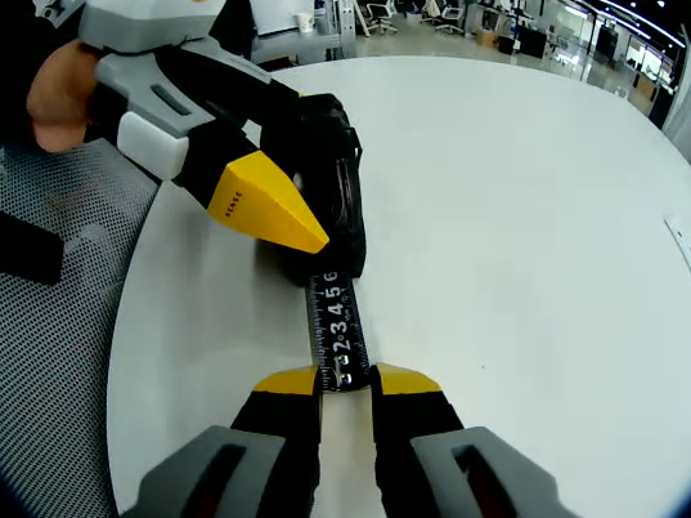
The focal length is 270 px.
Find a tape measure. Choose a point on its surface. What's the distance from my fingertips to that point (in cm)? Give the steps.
Where the fingertips would meet: pixel (347, 362), depth ~ 12.5 cm
Tape measure: pixel (339, 347), depth ~ 12.0 cm
Forward = object depth - fingertip depth = 12.0 - 12.5 = -0.5 cm
Right of the fingertips ~ -0.4 cm
Down from the fingertips ~ -1.1 cm
Straight-line distance = sqrt(forward**2 + right**2 + down**2) = sqrt((-0.5)**2 + (-0.4)**2 + (-1.1)**2) = 1.3 cm
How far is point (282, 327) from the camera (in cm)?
14.2
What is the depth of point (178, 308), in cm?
15.2
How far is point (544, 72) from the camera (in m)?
0.41
